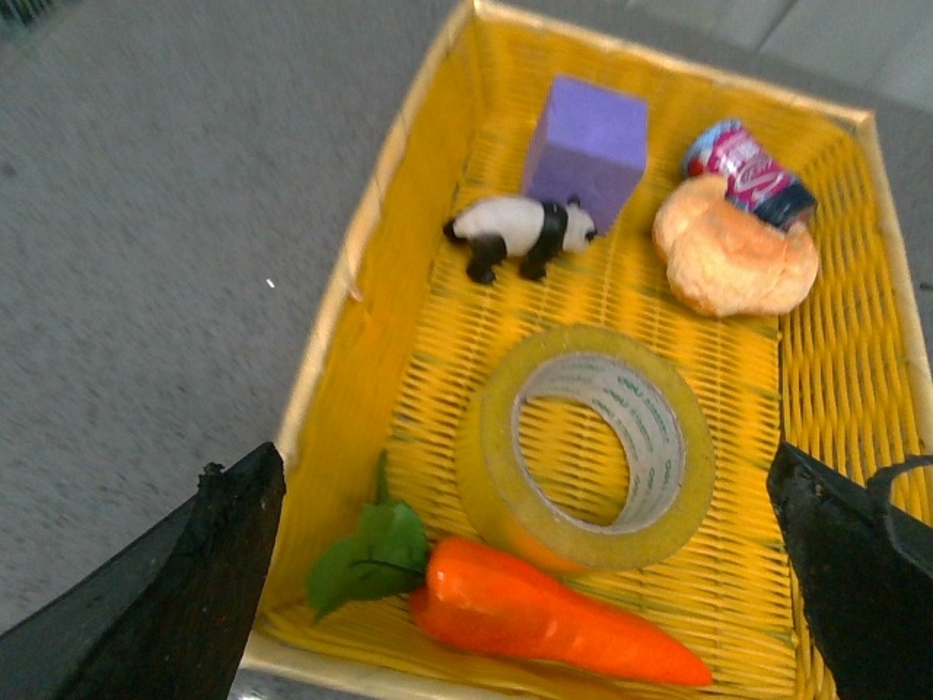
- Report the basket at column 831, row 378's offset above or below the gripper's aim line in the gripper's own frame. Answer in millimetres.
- down: 102 mm
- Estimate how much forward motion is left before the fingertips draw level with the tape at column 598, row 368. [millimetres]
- 160 mm
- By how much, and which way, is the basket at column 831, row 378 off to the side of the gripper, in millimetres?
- right: 192 mm
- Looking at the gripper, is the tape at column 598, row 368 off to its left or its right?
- right
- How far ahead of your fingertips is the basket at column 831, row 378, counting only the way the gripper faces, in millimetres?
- 192 mm
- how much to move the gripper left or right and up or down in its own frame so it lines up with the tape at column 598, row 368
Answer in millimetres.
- right: 53 mm; down: 76 mm
